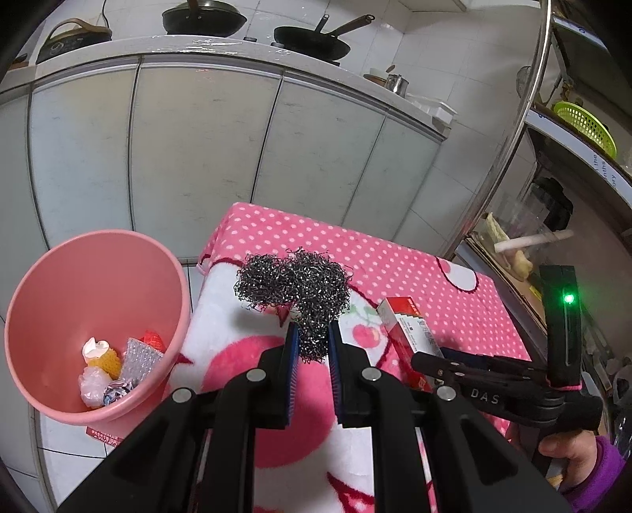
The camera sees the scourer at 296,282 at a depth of 12.6 centimetres.
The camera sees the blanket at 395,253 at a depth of 36.7 centimetres.
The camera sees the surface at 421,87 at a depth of 89.2 centimetres.
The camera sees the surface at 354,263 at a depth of 32.1 centimetres.
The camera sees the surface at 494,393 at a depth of 10.2 centimetres.
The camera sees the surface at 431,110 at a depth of 74.8 centimetres.
